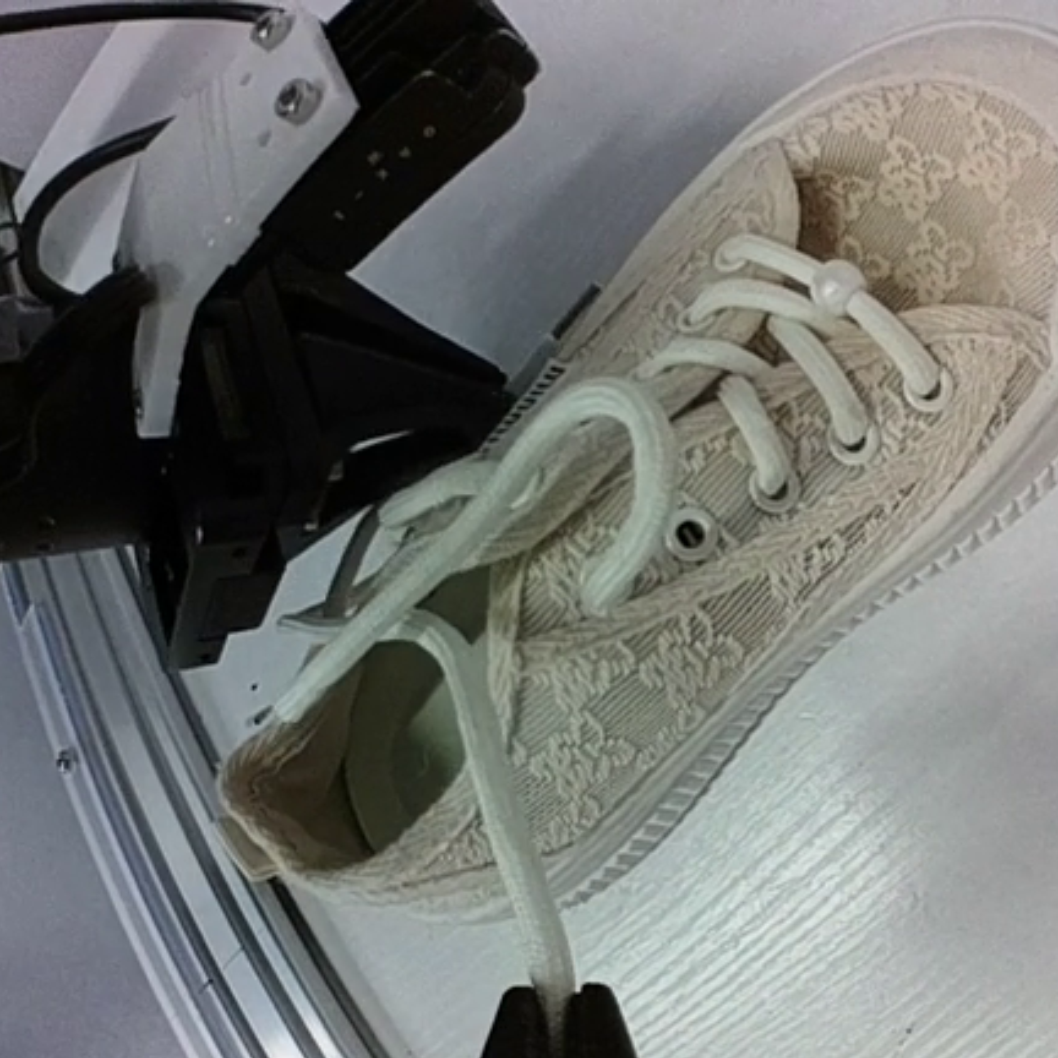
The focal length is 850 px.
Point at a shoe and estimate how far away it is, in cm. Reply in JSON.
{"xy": [780, 464], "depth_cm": 13.1}
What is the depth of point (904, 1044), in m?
0.164
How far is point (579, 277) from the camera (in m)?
0.226
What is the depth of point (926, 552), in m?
0.140
